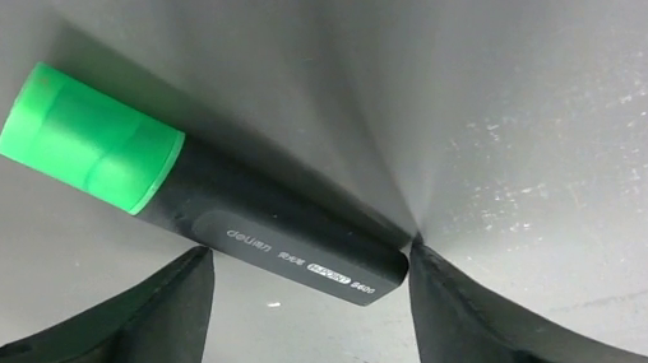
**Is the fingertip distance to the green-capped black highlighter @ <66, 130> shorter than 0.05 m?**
No.

